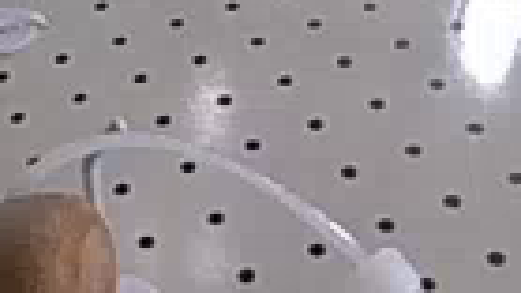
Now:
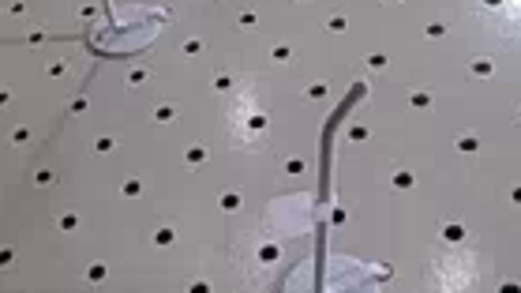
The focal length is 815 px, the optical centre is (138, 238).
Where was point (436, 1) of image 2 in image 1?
[294, 54]
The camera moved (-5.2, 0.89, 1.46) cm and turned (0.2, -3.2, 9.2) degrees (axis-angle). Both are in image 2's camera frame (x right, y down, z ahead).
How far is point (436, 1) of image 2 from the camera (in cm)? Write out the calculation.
Same point in image 1: (294, 54)
Lens distortion: small
Corrected for the turn = (294, 54) rotated by (-0.2, 3.2, -9.2) degrees = (310, 28)
Shift in x = 310 - 436 = -126 px
Pixels from centre = 310 - 138 = 172 px
Depth = (focal length * move right - pixels from centre * move ahead) / shift = (815 * (-5.2) - 172 * 1.46) / (-126) = (-4238 - 251.12) / (-126) = -4489.12 / (-126) = 35.6 cm
